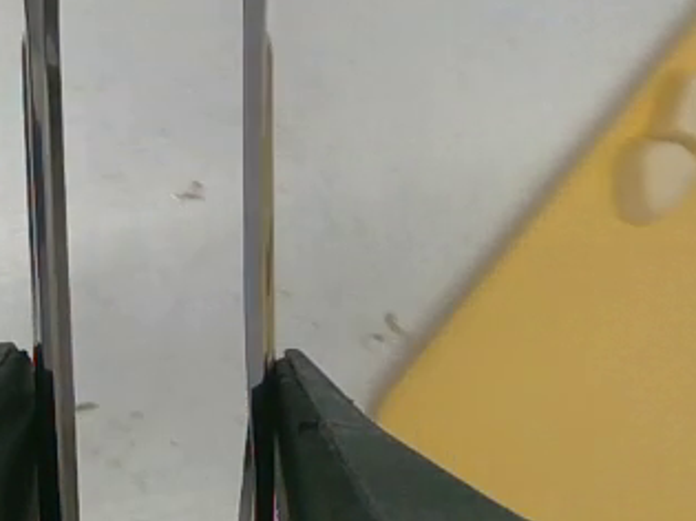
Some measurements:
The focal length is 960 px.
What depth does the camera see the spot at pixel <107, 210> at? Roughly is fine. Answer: 14 inches.
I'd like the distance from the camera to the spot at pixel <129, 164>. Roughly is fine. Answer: 14 inches.
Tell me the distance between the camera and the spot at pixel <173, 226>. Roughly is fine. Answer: 14 inches.
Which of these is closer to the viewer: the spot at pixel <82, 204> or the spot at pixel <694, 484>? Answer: The spot at pixel <82, 204>.
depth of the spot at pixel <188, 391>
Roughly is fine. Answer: 14 inches.
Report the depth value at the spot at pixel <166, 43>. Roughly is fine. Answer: 14 inches.
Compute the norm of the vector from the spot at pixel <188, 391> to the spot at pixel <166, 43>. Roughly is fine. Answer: 5 inches.
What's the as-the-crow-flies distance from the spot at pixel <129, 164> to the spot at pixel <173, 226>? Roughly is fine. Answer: 1 inch.
